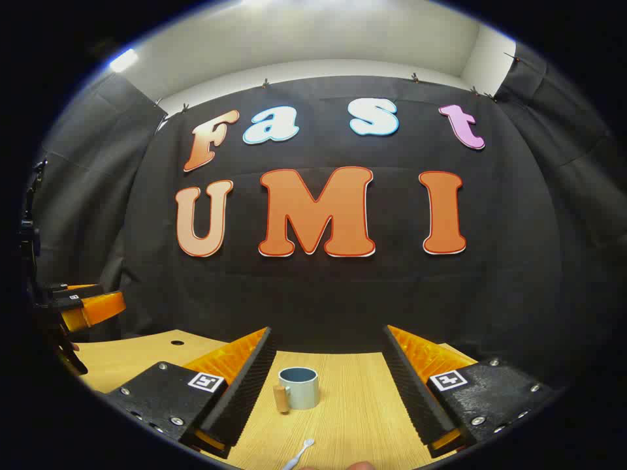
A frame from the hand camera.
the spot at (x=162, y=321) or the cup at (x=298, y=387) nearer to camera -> cup at (x=298, y=387)
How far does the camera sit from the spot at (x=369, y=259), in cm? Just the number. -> 58.8
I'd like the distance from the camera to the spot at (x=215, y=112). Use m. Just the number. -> 0.738
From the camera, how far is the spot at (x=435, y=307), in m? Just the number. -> 0.548
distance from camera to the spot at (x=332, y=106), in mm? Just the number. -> 665
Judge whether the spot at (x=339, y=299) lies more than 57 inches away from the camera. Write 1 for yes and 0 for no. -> 0
